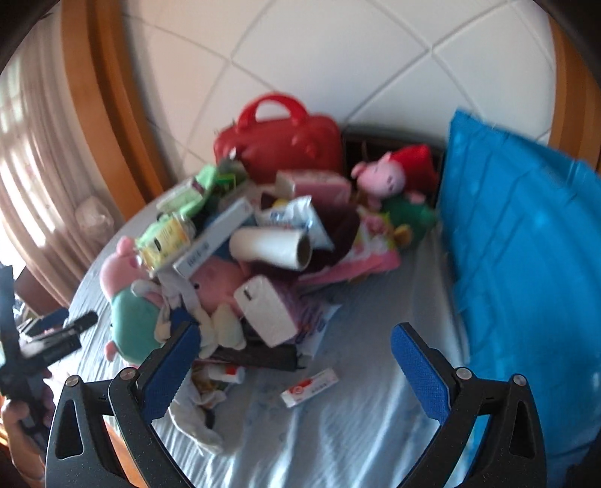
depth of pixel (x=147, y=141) about 66.9 centimeters
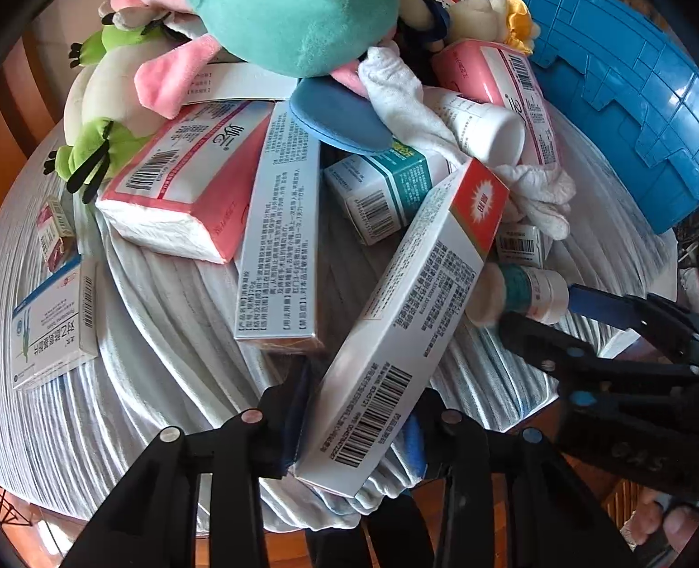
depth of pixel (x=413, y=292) about 8.1 centimeters
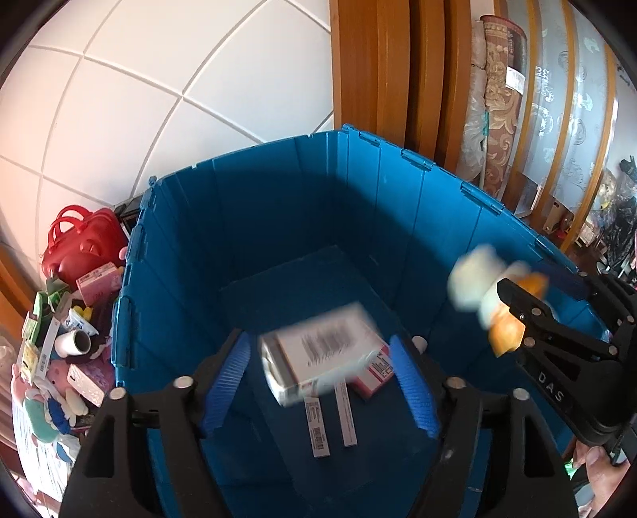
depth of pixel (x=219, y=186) about 39.3 centimeters
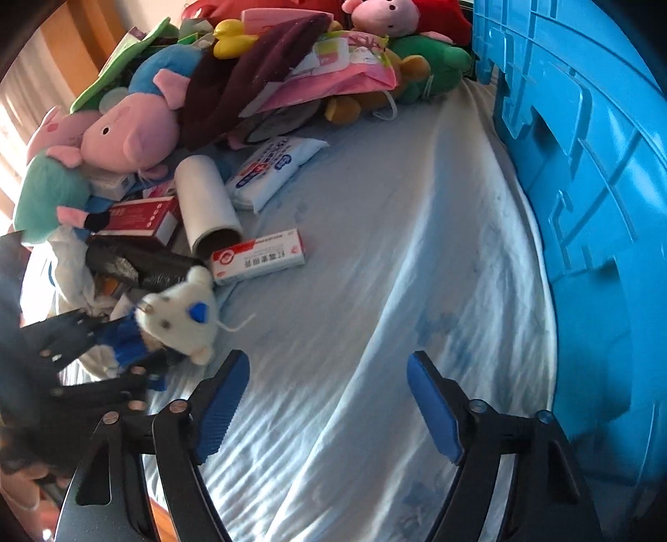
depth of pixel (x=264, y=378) about 14.4 centimeters
